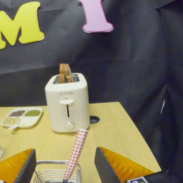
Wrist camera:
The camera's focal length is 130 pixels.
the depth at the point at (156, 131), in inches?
Close to 32.8 in.
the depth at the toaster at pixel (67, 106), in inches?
Close to 13.3 in.
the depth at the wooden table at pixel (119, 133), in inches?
Close to 14.5 in.
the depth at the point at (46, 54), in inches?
Close to 24.9 in.
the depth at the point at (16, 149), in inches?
Close to 11.4 in.
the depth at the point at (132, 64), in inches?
Close to 27.3 in.
